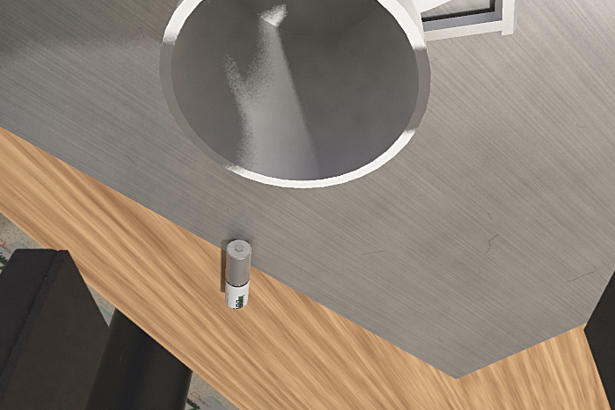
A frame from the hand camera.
- Find the left/right offset of the battery at pixel column 237, row 274 relative to the tips of the gripper. Report lengths in m.
- Left: 0.058 meters.
- how far the hex key at pixel column 479, row 22 from gripper fingers
Report lengths in m.
- ~0.163 meters.
- right shift needed to reach the mug at pixel column 299, row 77? Answer yes or no.
- No.
- How far should the hand move laterally to line up with the spot at pixel column 265, row 157 (m)?
- Left: 0.024 meters.
- How far am I from the spot at pixel column 525, row 161, measured at the fingertips (m)?
- ~0.212 meters.
- Left of the end effector or right of it, where's the spot at pixel column 183, row 183?
- Left.
